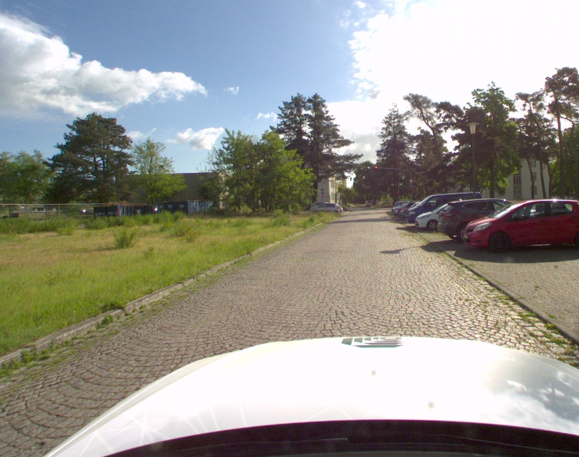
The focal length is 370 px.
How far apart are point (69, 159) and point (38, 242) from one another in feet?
181

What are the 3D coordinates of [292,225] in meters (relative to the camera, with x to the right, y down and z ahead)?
(0.41, -0.21, 22.68)

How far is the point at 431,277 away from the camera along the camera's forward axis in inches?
274

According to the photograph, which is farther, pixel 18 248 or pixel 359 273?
pixel 18 248

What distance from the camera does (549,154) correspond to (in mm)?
63118

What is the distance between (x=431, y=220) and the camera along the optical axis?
61.2 feet

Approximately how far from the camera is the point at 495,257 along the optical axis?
28.9 feet

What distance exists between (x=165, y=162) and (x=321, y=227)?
58.2m

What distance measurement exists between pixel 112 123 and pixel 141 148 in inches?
348

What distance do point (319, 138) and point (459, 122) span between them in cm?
2717

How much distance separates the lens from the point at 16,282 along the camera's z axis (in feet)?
29.1

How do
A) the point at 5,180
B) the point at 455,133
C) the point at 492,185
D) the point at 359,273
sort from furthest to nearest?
1. the point at 5,180
2. the point at 492,185
3. the point at 455,133
4. the point at 359,273

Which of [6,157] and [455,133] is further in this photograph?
[6,157]

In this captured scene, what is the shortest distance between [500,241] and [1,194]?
3715 inches

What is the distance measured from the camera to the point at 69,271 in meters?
9.51

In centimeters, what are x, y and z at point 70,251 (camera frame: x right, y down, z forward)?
(-753, 75, 1525)

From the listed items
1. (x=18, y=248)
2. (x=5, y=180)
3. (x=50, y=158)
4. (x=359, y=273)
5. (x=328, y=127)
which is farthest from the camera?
(x=5, y=180)

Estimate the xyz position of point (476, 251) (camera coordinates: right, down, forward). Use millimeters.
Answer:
(5582, 724, 10109)

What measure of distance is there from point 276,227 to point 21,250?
34.1 feet

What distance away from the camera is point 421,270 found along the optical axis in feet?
25.2

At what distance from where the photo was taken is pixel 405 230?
64.7 feet

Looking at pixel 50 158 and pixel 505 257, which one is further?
pixel 50 158

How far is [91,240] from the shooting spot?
746 inches
